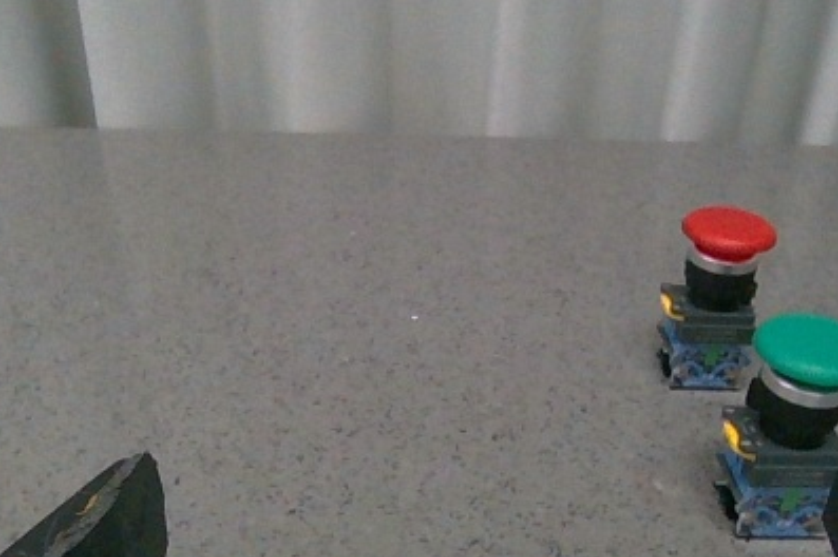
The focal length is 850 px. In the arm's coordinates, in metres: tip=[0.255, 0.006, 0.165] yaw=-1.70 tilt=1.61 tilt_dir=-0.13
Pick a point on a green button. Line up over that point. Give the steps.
Green button: at (798, 423)
Going straight down, the gripper lands: below the picture
Offset right in the picture ≈ 0.119 m
Offset up in the picture ≈ 0.139 m
Picture right, in the arm's axes = (cos(yaw), sin(yaw)) = (cos(-1.70), sin(-1.70)) = (-0.129, -0.992)
Picture up, in the arm's axes = (-sin(yaw), cos(yaw)) = (0.992, -0.129)
Move = offset right · picture right + offset up · picture up = 0.119 · (-0.129, -0.992) + 0.139 · (0.992, -0.129) = (0.123, -0.136) m
New position = tip + move = (0.255, 0.006) + (0.123, -0.136) = (0.378, -0.130) m
Length of the move = √(0.123² + (-0.136)²) = 0.183 m
Lined up to begin with (within 0.02 m)? 0.183 ≥ 0.02, so no
